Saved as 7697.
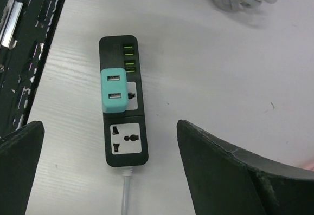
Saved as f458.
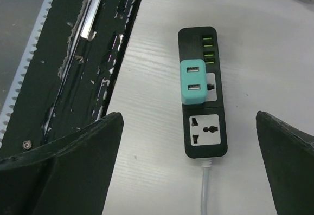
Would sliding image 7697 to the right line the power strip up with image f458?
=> yes
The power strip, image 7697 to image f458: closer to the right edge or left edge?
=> right edge
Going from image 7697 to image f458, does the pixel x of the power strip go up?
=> yes
